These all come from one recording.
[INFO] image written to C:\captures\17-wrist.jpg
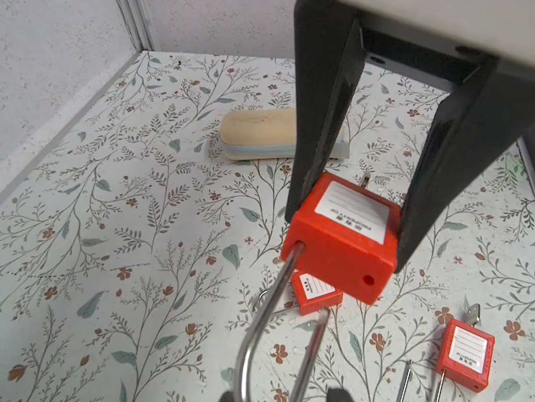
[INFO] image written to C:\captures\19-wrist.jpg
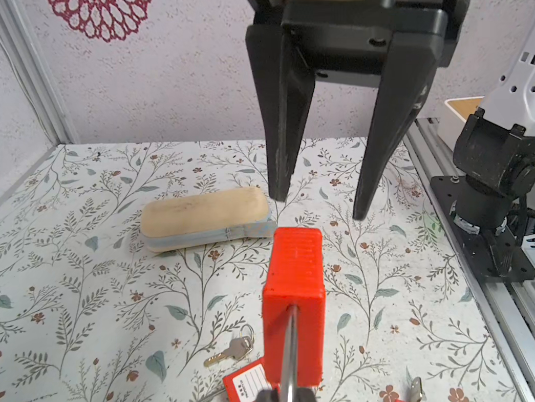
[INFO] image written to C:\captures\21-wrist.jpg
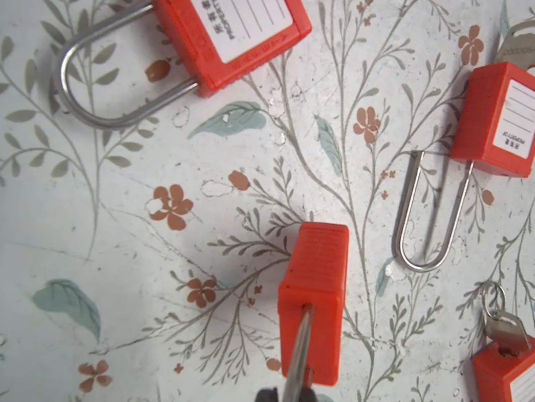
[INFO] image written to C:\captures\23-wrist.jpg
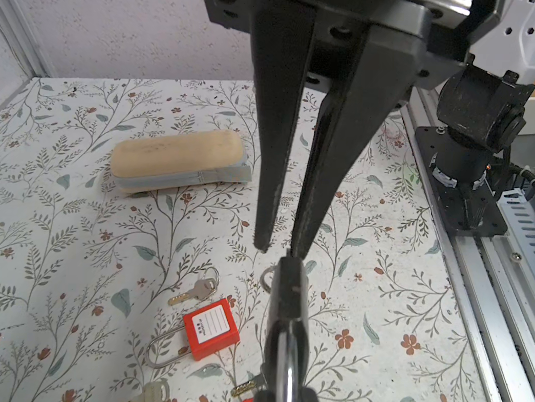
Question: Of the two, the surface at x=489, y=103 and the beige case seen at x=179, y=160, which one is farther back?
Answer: The beige case seen at x=179, y=160

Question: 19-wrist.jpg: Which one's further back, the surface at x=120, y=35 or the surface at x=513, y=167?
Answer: The surface at x=120, y=35

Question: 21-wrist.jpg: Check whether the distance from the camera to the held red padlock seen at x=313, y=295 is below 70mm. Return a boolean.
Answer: False

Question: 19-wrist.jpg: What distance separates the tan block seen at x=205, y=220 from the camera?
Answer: ~467mm

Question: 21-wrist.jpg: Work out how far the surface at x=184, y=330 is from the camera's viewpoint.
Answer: ~146mm

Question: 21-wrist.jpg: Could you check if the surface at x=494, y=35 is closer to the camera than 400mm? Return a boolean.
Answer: True

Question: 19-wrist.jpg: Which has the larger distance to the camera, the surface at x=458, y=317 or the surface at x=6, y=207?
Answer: The surface at x=6, y=207

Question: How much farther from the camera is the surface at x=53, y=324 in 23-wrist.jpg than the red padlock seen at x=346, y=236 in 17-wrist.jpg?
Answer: 243mm

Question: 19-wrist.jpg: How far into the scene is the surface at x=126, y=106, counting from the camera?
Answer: ~756mm

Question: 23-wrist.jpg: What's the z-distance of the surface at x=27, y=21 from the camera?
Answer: ~705mm

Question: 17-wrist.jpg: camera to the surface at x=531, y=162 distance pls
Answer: ~454mm

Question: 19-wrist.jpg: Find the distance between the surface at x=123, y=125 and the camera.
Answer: ~782mm

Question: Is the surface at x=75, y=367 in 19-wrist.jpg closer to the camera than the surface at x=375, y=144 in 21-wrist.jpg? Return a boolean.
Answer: False

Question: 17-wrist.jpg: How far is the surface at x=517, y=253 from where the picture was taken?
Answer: ~370mm

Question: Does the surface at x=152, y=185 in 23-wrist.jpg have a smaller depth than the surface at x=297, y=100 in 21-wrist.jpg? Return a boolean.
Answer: False

